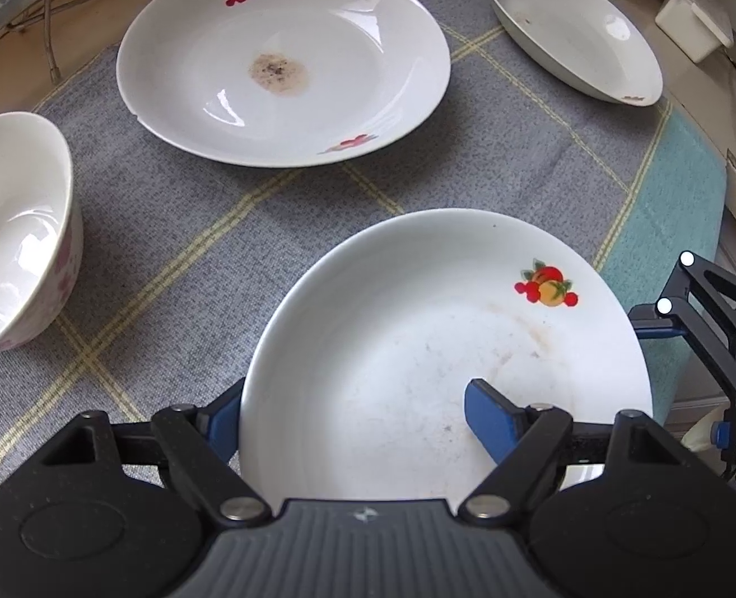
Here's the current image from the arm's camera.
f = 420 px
1. If you measured from the camera, would the stained plate near <283, 59> or the fruit-print plate near <448, 359> be closer?
The fruit-print plate
2. Determine whether the grey checked cloth near <174, 224> is located at a distance greater than 84 mm from the camera. Reply YES or NO.
YES
3. is pixel <341, 379> closer than 70 mm to the camera
Reply YES or NO.
NO
4. The counter near <700, 96> or pixel <42, 428>: which one is farther away from the camera?
The counter near <700, 96>
5. Which of the two, pixel <478, 30> or pixel <425, 433>, is further from the camera?
Pixel <478, 30>
6. Give me the depth of pixel <138, 59>.
168 mm
7. Estimate the distance from the camera to pixel <84, 304>.
158 mm
8. Has pixel <415, 251> got more than 300 mm of space between it and the camera? Reply YES or NO.
NO
